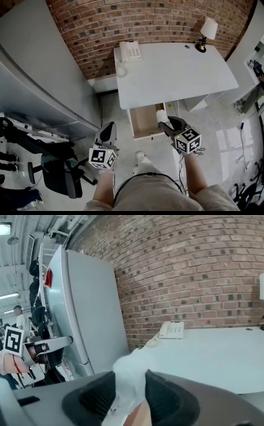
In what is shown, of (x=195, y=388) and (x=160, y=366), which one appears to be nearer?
(x=195, y=388)

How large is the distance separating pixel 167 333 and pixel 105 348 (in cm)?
50.1

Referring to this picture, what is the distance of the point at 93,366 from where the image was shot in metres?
0.60

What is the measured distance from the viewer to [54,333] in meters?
0.79

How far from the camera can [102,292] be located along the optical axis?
2.459 ft

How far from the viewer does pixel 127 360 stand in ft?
0.36

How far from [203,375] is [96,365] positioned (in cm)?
66.7

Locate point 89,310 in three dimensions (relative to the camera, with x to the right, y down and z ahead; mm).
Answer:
(-305, -75, 627)

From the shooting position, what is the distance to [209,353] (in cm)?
32.7

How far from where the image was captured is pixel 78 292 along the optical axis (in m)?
0.56

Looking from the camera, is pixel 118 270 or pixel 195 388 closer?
pixel 195 388

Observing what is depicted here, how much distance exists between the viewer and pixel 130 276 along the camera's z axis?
88.6 centimetres

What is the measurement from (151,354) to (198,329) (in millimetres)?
489

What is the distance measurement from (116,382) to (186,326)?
2.528 feet

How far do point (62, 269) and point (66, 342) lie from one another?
518 millimetres

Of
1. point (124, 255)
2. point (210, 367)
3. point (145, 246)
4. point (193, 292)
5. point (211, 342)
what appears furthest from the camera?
point (124, 255)

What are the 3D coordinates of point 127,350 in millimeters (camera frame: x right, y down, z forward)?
(-54, 335, 991)

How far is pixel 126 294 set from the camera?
0.95m

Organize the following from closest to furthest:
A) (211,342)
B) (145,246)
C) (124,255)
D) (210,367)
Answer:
1. (210,367)
2. (211,342)
3. (145,246)
4. (124,255)

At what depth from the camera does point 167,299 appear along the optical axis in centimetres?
75.1

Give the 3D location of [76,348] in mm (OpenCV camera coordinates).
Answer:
(-363, 175, 524)

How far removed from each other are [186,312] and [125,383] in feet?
2.48

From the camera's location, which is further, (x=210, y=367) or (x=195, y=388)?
(x=210, y=367)
